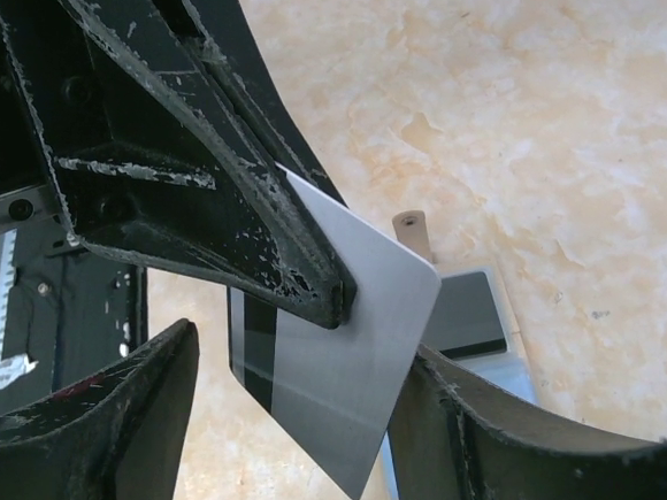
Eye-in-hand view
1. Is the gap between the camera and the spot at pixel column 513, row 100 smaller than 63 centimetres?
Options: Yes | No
Yes
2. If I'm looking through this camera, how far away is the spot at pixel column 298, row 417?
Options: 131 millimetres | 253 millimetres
131 millimetres
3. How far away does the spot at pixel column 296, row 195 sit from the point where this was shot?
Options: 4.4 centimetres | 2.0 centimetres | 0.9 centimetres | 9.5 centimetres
9.5 centimetres
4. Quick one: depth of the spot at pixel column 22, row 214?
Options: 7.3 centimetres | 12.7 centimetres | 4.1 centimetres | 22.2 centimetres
12.7 centimetres
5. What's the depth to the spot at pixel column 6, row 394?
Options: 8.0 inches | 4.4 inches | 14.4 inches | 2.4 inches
14.4 inches
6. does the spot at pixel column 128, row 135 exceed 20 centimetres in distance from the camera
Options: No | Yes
No
